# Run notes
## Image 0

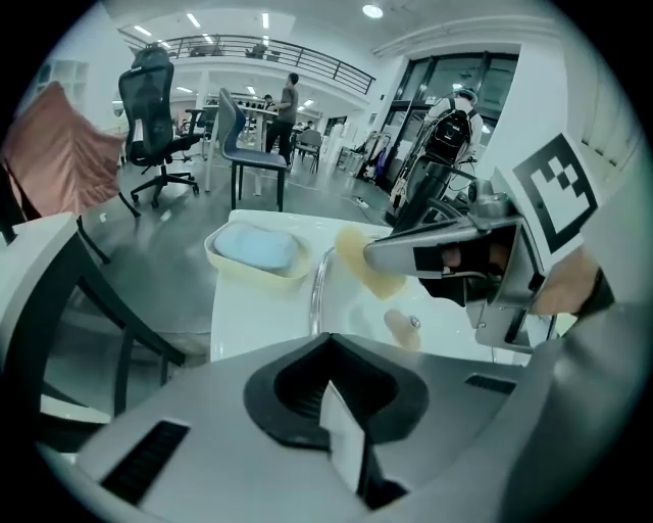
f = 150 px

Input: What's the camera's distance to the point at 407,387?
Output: about 1.8in
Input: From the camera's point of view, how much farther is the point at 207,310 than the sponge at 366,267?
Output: about 14.9in
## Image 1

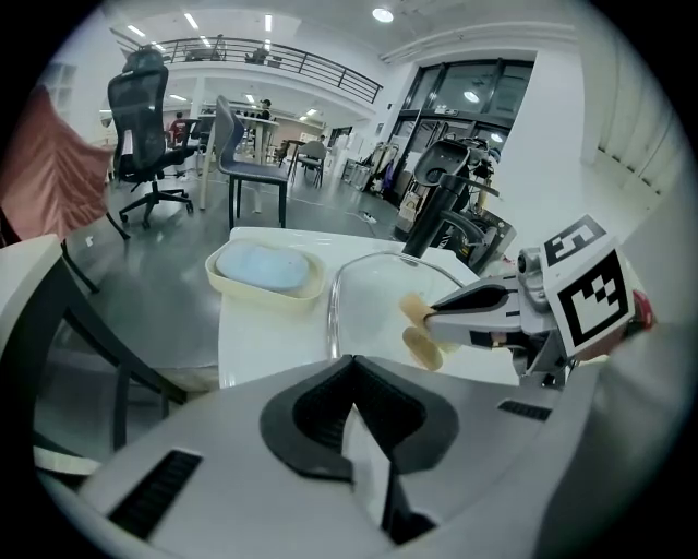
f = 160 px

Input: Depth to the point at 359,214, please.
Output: about 87.5in
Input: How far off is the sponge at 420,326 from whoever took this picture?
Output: about 7.3in
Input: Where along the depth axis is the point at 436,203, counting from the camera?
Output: about 9.4in
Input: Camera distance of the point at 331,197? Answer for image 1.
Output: about 95.3in
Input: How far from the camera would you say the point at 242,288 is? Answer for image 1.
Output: about 4.7in
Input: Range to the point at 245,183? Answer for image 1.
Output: about 63.4in
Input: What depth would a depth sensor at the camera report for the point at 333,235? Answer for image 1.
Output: about 10.6in
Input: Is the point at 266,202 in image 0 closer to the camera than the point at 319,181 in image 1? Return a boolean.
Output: true
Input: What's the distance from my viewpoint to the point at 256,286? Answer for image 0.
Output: about 5.5in
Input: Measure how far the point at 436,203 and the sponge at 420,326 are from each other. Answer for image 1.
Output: about 7.8in
